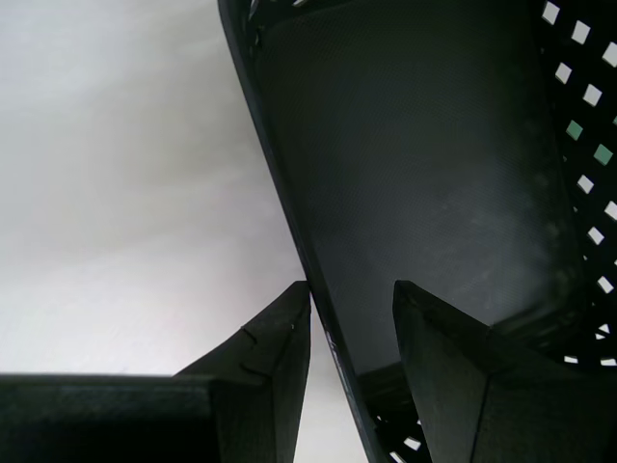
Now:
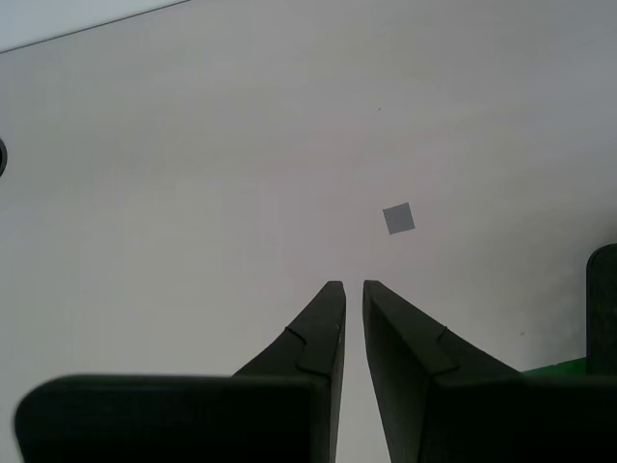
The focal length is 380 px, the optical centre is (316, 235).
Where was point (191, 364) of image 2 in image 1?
out of view
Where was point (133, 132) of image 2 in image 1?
out of view
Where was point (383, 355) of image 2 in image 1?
on the gripper
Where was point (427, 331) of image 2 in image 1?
on the gripper
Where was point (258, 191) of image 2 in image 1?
out of view
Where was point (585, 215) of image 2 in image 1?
out of view
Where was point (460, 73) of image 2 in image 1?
out of view
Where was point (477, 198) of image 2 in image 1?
out of view
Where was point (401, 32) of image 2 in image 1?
out of view
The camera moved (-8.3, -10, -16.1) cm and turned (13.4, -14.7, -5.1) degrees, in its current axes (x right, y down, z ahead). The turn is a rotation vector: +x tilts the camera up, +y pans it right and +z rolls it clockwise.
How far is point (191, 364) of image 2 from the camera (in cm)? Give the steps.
In image 1: out of view, so can't triangulate
Depth by eye ≈ 32.6 cm
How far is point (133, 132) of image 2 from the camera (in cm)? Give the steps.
In image 1: out of view, so can't triangulate
Depth by eye ≈ 36.0 cm
